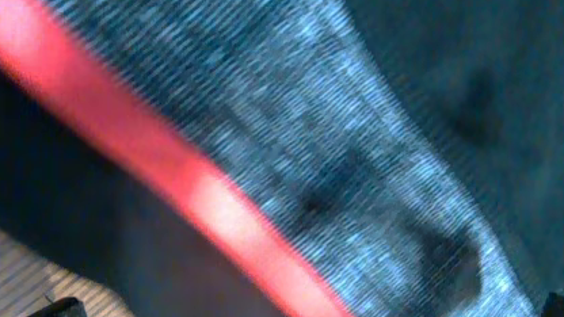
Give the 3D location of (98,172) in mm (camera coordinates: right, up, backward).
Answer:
(-41, -3, -100)

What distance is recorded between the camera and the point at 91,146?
0.097 meters

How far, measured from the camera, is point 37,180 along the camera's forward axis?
95mm

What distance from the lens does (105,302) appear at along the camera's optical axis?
4.38 inches

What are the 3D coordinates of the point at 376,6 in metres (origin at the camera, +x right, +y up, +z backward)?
(0.023, 0.037, -0.106)

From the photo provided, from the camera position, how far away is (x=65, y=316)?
0.283 feet

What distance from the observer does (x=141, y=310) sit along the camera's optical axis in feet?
0.375

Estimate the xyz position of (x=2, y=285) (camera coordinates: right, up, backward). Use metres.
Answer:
(-0.063, -0.028, -0.100)

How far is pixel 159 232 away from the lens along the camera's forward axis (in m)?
0.109

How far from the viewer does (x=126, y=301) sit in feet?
0.367

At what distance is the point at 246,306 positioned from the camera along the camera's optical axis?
0.408ft

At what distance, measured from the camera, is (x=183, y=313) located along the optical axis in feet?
0.391

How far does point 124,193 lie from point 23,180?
0.067 ft
